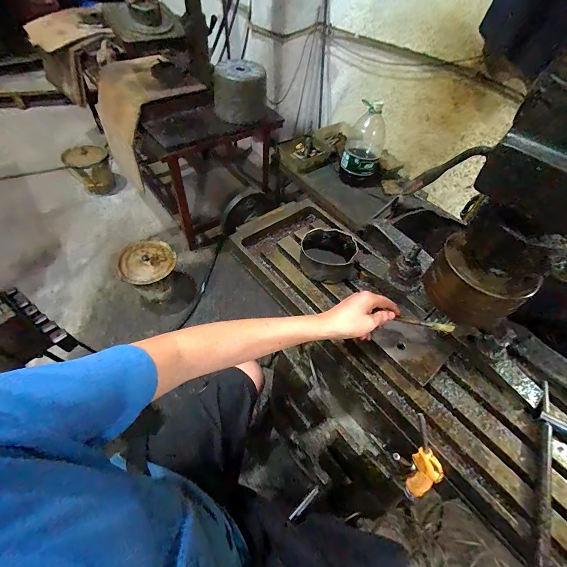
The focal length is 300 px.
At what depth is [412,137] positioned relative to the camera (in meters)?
1.650

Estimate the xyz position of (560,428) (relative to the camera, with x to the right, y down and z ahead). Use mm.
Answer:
(418, 220, 460)

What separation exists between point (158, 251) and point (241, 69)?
89.5cm

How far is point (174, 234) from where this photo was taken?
6.066 ft

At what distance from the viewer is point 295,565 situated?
493 millimetres

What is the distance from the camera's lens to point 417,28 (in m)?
1.464

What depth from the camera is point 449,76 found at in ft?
4.564

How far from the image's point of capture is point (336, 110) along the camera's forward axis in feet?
6.583

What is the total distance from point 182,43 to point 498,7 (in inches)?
54.83

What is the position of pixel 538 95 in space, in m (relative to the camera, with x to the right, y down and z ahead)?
(0.216, -0.160, 0.259)

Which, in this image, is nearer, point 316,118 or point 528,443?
point 528,443

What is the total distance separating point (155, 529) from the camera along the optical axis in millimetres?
282

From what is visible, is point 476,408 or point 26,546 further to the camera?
point 476,408

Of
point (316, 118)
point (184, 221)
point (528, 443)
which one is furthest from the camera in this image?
point (316, 118)

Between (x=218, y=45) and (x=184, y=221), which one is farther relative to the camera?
(x=218, y=45)

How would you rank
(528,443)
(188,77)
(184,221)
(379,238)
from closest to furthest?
(528,443) < (379,238) < (188,77) < (184,221)

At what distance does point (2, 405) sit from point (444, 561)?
4.587 ft

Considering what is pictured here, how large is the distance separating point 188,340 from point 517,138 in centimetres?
40.5

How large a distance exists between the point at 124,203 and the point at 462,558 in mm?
2294

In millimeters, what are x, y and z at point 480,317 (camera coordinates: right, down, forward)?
(272, 47, 421)

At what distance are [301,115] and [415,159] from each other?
34.25 inches

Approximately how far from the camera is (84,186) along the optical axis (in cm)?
197.4

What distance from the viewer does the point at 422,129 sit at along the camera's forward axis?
5.194 feet
